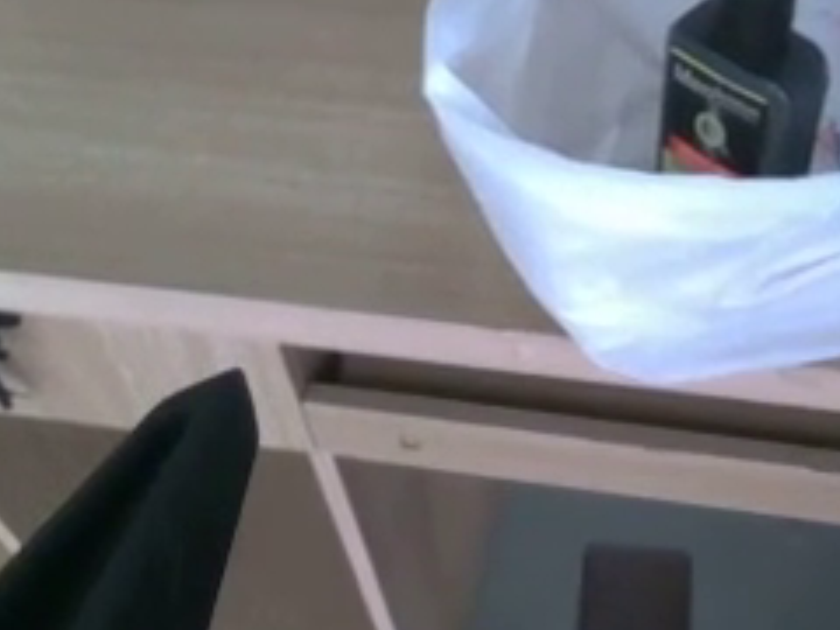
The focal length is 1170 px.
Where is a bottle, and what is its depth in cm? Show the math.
Position in the image: (747, 75)
Edge pixels: (668, 56), (825, 64)
Apparent span = sqrt((825 - 668)**2 + (64 - 56)**2) = 157 px
Actual span ~ 6.2 cm
Depth = focal length * actual span / apparent span = 1170 * 6.2 / 157 = 46.2 cm
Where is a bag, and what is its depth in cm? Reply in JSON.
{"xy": [708, 274], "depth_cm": 42.3}
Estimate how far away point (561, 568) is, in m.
1.23
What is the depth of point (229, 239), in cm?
52.9
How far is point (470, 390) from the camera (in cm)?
61.1
